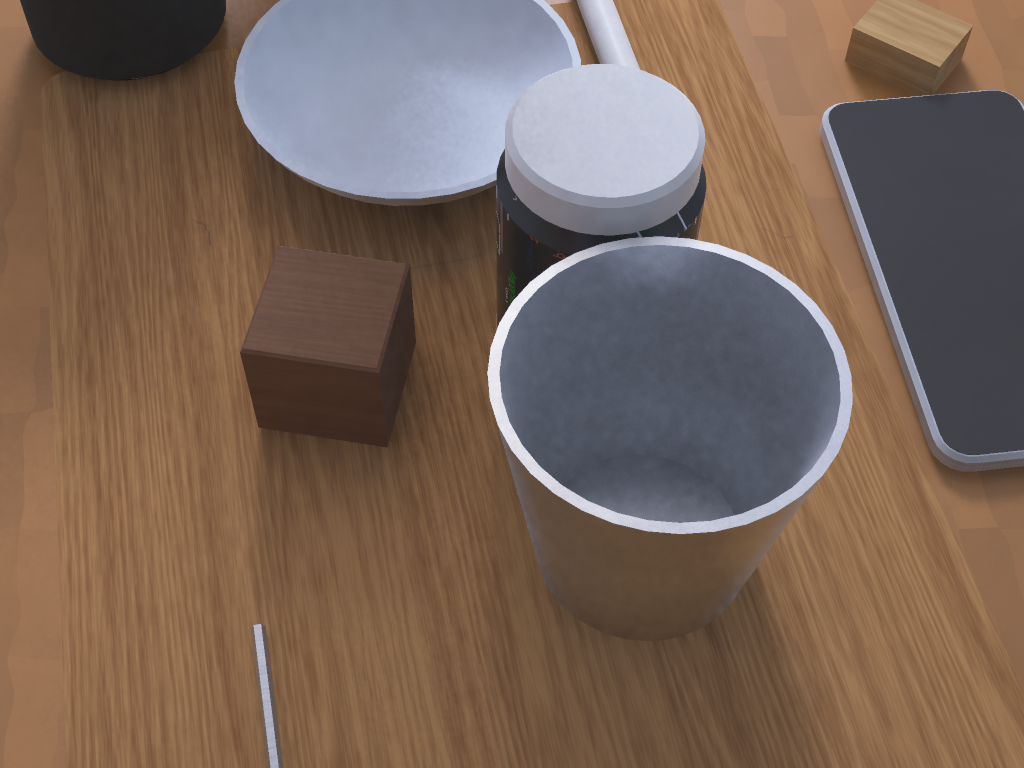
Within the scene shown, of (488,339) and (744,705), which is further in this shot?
(488,339)

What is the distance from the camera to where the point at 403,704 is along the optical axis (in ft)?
1.34

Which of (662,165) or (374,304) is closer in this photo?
(662,165)

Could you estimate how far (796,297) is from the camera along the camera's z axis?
1.252 ft

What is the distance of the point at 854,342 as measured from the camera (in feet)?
1.58

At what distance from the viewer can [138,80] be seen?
55.2 centimetres

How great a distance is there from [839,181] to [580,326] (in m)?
0.16

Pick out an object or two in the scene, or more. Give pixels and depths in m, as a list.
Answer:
- phone [944, 257]: 0.494 m
- cube [330, 345]: 0.428 m

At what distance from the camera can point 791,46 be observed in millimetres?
566

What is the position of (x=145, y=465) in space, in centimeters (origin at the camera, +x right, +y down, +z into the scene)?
(-11.4, 2.5, 45.3)

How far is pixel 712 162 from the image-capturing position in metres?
0.53

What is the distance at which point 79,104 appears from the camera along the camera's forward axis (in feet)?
1.79

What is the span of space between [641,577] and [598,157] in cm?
11.4

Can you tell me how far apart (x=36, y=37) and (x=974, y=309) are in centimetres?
35.4

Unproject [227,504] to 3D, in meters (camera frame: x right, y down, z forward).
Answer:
(-0.087, 0.037, 0.445)

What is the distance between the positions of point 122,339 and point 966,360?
0.906ft

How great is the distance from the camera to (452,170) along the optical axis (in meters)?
0.52

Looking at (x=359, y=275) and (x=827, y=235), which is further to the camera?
(x=827, y=235)
